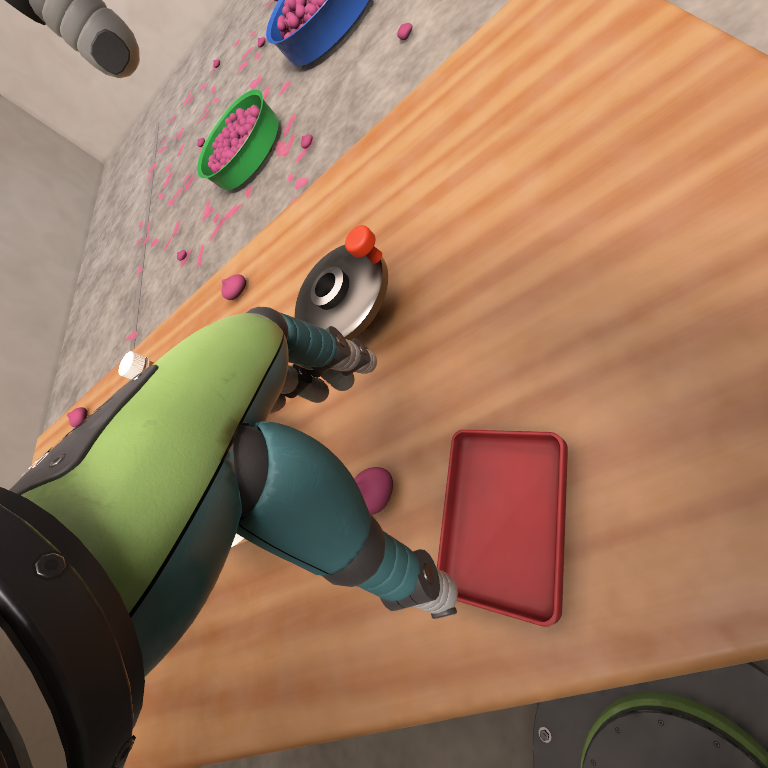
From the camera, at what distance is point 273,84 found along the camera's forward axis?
307.9 cm

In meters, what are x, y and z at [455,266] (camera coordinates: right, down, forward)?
(0.075, -0.124, 0.432)

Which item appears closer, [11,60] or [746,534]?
[746,534]

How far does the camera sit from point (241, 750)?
38.9 cm

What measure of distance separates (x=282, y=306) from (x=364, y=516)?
521 mm

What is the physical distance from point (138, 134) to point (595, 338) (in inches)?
259.51

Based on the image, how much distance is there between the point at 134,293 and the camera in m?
3.330

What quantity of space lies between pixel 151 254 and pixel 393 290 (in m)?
3.643

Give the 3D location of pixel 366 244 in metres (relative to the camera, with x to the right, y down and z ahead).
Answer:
(-0.016, -0.127, 0.372)

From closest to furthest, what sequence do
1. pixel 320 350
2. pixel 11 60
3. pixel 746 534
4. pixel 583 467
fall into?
pixel 320 350 → pixel 746 534 → pixel 583 467 → pixel 11 60

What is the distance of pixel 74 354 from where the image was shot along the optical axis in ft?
12.180

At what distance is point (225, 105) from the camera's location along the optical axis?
11.694ft

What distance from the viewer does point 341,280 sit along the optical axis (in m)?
0.406

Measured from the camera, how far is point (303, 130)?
2540 millimetres

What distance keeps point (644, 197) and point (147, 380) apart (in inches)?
15.53

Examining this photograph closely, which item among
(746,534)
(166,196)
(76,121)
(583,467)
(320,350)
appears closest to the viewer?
(320,350)

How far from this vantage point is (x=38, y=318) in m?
3.960

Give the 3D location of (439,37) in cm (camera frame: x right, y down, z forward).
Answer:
(27.3, -170.4, 201.8)

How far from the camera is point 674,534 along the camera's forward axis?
0.846ft

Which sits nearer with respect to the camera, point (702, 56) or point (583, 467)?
point (583, 467)

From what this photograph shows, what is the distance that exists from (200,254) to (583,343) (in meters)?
2.976

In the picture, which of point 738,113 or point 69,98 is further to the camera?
point 69,98

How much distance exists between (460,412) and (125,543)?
0.326m
